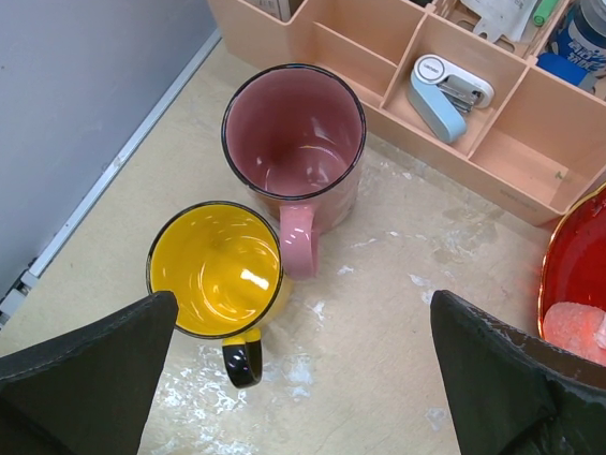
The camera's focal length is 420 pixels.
Input: my fingertips and the pink mug at x=294, y=130: how far apart?
Output: 20.0 cm.
Input: Measure how far the yellow mug at x=213, y=255 is from the gripper's fingertips.
Output: The gap is 20.8 cm.
